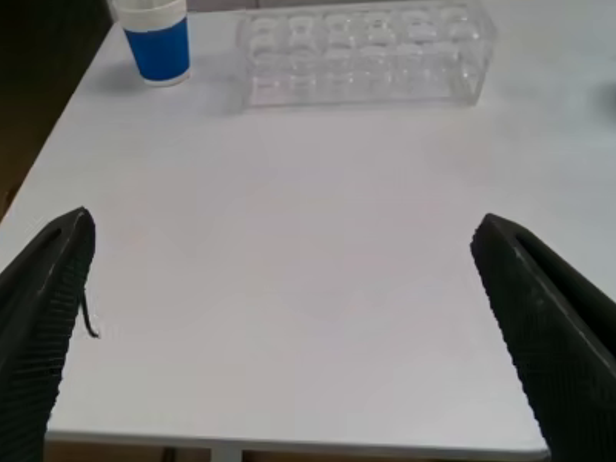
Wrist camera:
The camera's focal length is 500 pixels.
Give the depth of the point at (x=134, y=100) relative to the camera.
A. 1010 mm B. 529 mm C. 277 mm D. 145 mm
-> B
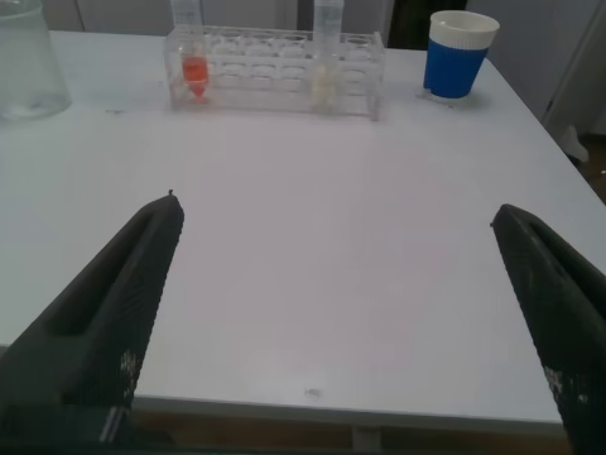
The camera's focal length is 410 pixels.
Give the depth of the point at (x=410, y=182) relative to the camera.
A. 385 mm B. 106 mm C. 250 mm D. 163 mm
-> A
